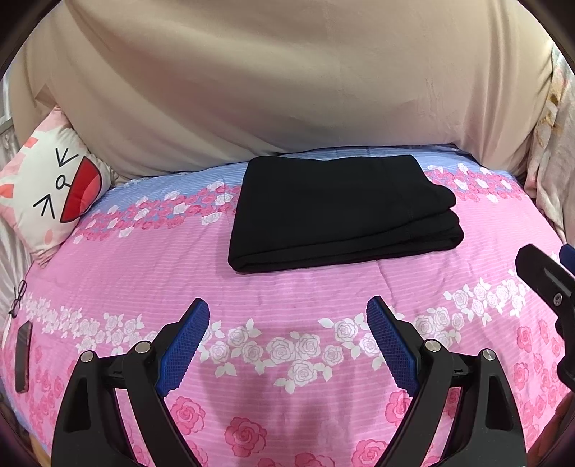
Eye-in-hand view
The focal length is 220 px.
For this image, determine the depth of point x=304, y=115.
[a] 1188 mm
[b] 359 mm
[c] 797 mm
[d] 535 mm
b
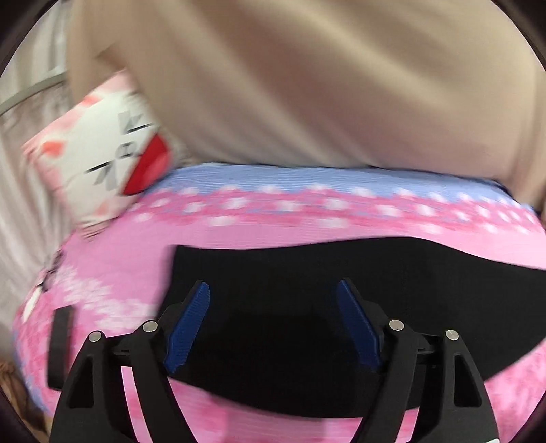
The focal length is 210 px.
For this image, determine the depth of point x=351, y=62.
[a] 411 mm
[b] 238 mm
b
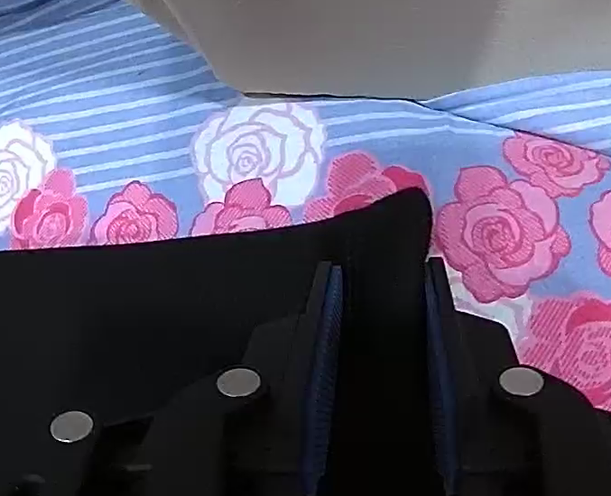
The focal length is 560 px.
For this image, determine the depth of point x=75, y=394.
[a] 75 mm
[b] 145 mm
b
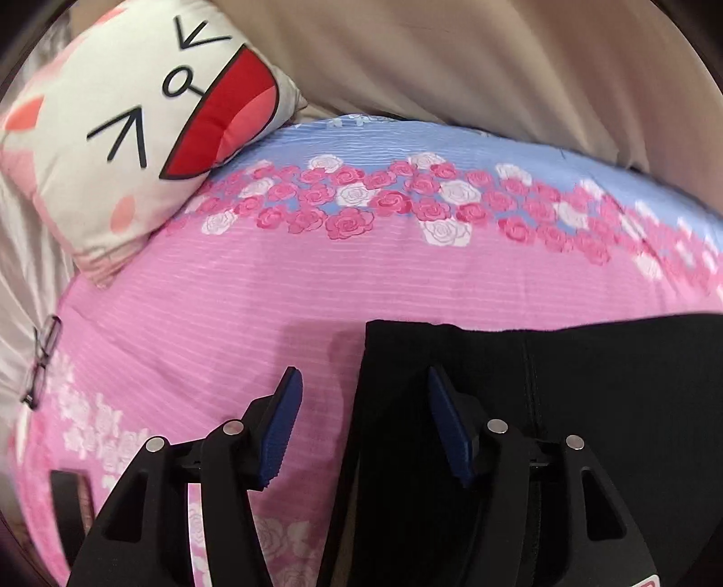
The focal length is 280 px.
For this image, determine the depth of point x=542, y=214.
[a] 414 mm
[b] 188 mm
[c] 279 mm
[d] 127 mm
b
